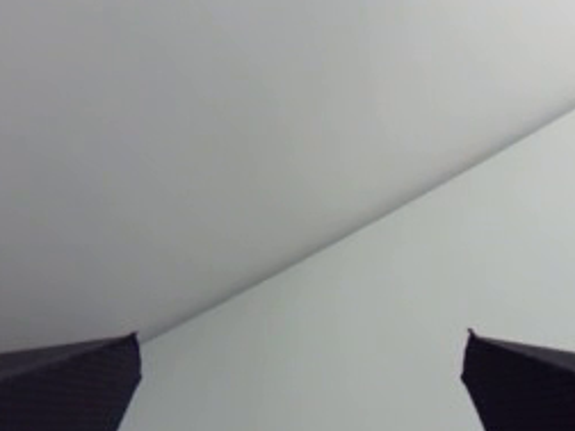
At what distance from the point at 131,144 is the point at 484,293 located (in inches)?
21.40

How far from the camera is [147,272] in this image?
2.628 ft

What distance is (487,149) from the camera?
78.0 centimetres

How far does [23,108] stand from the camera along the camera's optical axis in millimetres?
725

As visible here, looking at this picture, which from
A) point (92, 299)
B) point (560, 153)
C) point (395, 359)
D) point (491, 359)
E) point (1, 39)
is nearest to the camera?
point (491, 359)

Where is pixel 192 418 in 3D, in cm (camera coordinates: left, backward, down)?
(10.1, -51.7, 21.6)

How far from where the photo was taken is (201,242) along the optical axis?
2.605ft

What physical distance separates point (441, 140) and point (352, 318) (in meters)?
0.363

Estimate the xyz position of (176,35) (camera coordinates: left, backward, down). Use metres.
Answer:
(0.162, -0.715, -0.263)

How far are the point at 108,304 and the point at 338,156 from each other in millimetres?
442

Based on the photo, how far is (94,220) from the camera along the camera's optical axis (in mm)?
776

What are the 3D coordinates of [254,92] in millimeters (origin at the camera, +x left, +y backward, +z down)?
(49, -743, -180)

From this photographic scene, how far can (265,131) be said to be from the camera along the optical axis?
2.485 ft

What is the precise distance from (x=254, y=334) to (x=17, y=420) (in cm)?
59.0

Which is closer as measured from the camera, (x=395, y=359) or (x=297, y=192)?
(x=395, y=359)

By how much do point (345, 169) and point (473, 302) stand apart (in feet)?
1.220

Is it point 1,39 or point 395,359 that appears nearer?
point 395,359

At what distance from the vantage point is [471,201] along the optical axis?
658 millimetres

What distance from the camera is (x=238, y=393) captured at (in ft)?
1.703

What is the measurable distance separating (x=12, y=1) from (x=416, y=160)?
2.247ft

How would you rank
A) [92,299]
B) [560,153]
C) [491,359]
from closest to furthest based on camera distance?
1. [491,359]
2. [560,153]
3. [92,299]

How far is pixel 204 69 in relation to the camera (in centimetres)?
73.0
